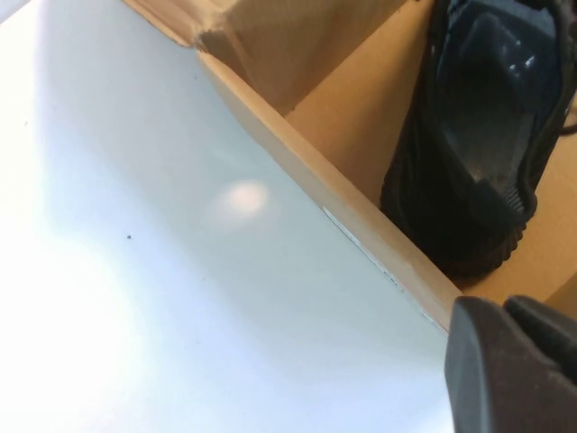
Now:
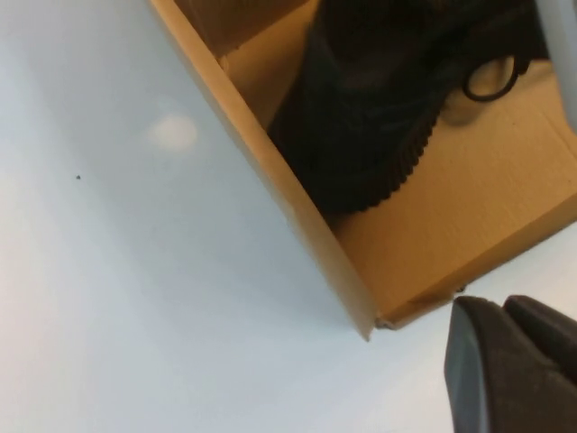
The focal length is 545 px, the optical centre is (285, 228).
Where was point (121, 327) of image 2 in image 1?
[179, 379]
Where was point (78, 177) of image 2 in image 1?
[130, 238]
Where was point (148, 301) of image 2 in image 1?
[202, 351]
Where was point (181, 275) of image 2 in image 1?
[231, 323]
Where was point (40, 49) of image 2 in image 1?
[84, 121]
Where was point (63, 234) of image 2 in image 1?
[118, 292]
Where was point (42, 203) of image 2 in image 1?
[97, 265]
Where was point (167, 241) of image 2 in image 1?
[215, 291]
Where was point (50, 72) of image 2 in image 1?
[95, 142]
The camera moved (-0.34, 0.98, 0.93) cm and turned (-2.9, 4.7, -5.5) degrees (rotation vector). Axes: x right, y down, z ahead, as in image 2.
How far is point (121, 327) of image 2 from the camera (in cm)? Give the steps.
In image 1: (179, 379)
Lens distortion: small
Without the rotation = (179, 379) rotated by (2.9, -4.7, 5.5) degrees = (120, 339)
Shift in y = 339 - 327 = 12 px
Pixels from centre = 339 - 228 = 111 px
Depth = (focal length · move down - pixels from centre · move ahead) / shift = (545 · 0.98 - 111 · 0.93) / 12 = (534.1 - 103.23) / 12 = 430.87 / 12 = 35.9 cm
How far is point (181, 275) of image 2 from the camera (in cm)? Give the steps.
In image 1: (231, 323)
Lens distortion: small
Without the rotation = (231, 323) rotated by (2.9, -4.7, 5.5) degrees = (178, 288)
Shift in y = 288 - 275 = 13 px
Pixels from centre = 288 - 228 = 60 px
Depth = (focal length · move down - pixels from centre · move ahead) / shift = (545 · 0.98 - 60 · 0.93) / 13 = (534.1 - 55.8) / 13 = 478.3 / 13 = 36.8 cm
